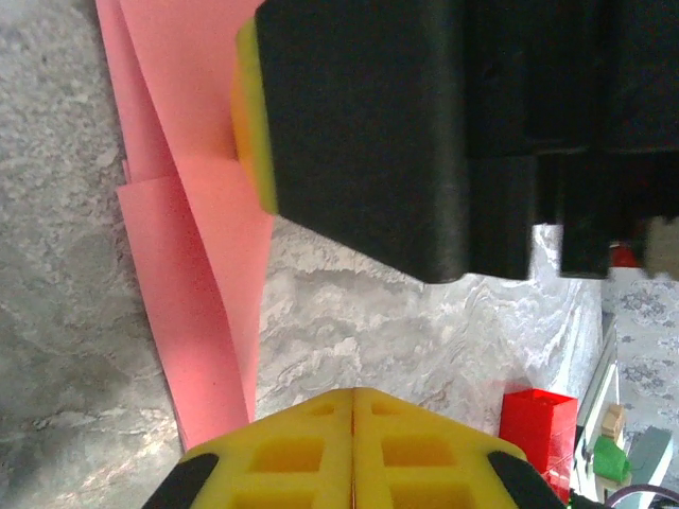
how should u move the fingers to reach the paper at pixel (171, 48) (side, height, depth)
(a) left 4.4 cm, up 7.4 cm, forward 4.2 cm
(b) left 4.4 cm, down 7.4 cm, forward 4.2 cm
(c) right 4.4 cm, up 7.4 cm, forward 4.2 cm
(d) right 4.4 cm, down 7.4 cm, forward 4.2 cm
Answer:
(a) left 4.4 cm, up 7.4 cm, forward 4.2 cm
